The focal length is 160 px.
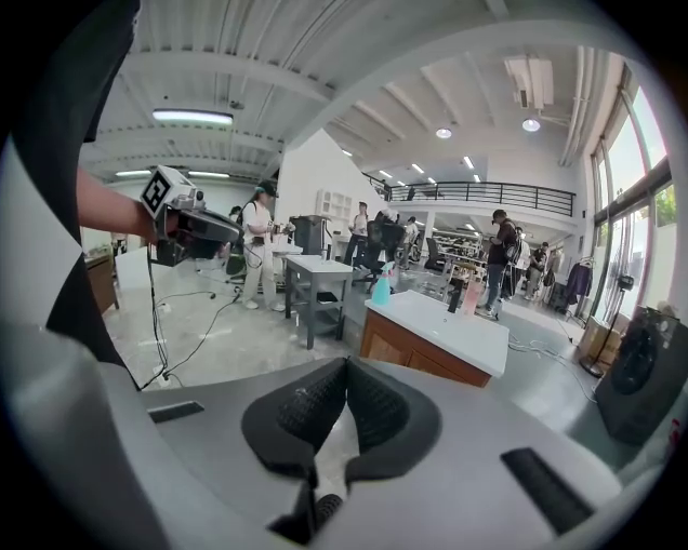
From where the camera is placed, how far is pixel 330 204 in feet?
14.268

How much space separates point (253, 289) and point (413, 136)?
8.722 metres

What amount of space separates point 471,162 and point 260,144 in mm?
7632

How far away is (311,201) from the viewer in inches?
156.74

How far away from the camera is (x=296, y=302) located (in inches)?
90.46

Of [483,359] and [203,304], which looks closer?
[483,359]

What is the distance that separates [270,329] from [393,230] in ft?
6.381

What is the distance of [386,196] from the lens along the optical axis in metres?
7.698

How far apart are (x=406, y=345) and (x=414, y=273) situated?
4177 mm

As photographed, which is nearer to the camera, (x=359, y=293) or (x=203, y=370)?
(x=203, y=370)

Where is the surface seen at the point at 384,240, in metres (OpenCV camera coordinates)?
(0.549, -0.470, 2.175)

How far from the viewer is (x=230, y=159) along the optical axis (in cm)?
368.5

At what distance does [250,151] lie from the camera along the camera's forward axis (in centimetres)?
338.4

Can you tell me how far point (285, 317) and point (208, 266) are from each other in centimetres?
359.0

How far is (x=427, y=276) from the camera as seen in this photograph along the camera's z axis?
4.386 meters

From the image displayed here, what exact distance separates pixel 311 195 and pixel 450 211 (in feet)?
17.246

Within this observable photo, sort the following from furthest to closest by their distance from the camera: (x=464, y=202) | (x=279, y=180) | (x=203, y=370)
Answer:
(x=464, y=202) → (x=279, y=180) → (x=203, y=370)

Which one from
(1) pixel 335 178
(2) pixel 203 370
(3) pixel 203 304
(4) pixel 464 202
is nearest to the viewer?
(2) pixel 203 370

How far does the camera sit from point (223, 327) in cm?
158.3

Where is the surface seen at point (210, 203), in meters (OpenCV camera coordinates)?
(-4.292, -2.322, 4.237)

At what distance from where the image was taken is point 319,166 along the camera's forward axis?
151.14 inches

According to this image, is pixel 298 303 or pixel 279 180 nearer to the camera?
pixel 298 303

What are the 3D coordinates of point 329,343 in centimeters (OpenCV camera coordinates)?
(-15.3, 71.0, 163.8)
